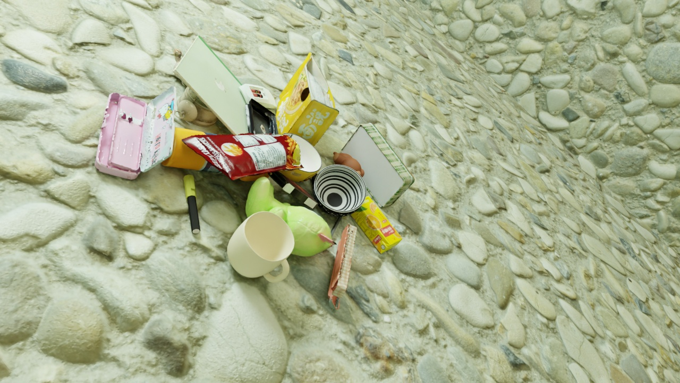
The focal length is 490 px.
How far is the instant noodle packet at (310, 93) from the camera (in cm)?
120.0
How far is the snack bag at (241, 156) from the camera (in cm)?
92.2
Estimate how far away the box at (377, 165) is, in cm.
126.2
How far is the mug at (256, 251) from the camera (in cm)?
85.2
